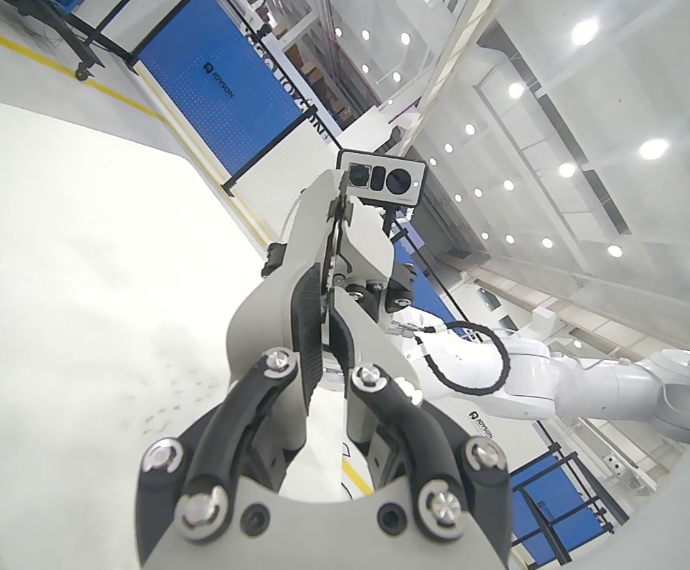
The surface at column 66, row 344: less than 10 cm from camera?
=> no
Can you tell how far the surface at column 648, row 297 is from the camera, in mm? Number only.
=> 4581
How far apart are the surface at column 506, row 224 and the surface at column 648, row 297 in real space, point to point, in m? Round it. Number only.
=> 2.71
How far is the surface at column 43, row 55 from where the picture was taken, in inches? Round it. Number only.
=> 66
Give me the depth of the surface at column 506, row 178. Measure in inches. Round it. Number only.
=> 221
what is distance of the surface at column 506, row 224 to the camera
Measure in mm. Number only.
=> 6635
